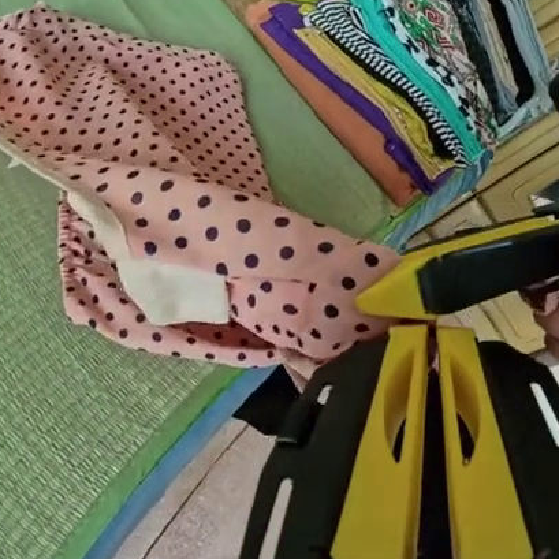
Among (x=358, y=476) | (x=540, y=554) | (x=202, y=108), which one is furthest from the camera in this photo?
(x=202, y=108)

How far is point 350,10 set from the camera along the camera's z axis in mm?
525

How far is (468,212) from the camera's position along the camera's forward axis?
44.97 inches

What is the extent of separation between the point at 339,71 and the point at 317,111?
0.070 m

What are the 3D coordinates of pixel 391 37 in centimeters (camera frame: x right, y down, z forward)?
(13.7, -37.9, 52.7)

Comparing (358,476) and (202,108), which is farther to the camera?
(202,108)

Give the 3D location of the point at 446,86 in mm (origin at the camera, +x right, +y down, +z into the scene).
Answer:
(226, -304, 519)

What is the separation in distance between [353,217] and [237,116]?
20.1 cm

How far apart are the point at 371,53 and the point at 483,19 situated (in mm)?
378

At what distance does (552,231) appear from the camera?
0.132 m

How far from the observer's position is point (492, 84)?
2.273ft

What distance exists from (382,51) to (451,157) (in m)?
0.202

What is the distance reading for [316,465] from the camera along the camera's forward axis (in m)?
0.076

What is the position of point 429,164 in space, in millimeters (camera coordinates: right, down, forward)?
(213, -179, 542)

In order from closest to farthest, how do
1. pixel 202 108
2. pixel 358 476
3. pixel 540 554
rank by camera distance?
pixel 540 554 < pixel 358 476 < pixel 202 108

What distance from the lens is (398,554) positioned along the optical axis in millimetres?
53

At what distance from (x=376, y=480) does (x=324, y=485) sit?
11 millimetres

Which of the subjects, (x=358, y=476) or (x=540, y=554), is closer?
(x=540, y=554)

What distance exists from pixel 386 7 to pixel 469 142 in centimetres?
25.5

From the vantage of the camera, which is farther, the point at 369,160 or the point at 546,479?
the point at 369,160

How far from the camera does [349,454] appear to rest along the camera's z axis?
0.076m

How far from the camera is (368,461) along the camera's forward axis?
0.240ft

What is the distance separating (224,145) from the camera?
0.454 metres
